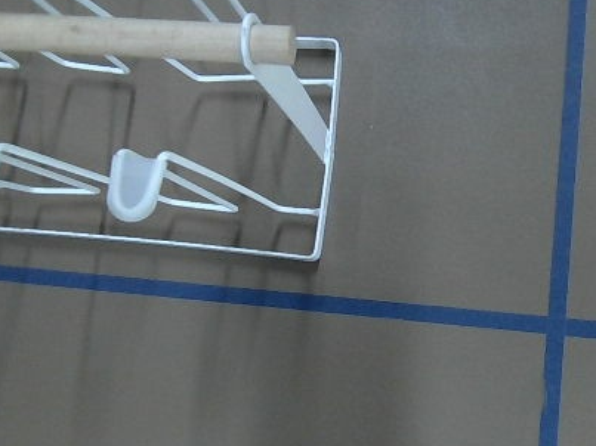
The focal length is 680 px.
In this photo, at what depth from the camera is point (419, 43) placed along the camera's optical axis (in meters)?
0.41

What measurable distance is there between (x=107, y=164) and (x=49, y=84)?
2.61 inches

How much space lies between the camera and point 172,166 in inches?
16.77

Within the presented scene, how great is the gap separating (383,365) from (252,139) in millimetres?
156

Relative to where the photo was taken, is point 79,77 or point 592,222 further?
point 79,77

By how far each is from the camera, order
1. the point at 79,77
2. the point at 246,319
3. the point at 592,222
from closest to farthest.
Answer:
the point at 592,222, the point at 246,319, the point at 79,77

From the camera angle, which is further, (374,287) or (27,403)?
(27,403)

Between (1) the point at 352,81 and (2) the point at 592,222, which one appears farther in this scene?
(1) the point at 352,81

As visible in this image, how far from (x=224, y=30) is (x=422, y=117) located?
18.8 cm

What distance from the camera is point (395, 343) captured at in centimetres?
38.6

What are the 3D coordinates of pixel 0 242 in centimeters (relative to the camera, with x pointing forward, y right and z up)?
(44.2, -18.5, -1.3)

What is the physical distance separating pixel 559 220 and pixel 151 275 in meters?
0.24

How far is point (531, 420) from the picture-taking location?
366 mm

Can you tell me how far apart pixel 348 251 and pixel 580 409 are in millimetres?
156

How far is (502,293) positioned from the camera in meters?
0.38

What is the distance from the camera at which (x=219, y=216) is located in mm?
417

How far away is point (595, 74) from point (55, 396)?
37.2 centimetres

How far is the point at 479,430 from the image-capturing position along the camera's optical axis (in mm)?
371

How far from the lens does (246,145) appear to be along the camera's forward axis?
0.42m

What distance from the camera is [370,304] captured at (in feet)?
1.29

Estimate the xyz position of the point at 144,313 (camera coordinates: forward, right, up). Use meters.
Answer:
(0.418, -0.092, -0.055)

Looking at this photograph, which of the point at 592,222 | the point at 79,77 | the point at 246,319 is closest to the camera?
the point at 592,222

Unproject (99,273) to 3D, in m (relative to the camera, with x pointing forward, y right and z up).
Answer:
(0.427, -0.120, -0.031)
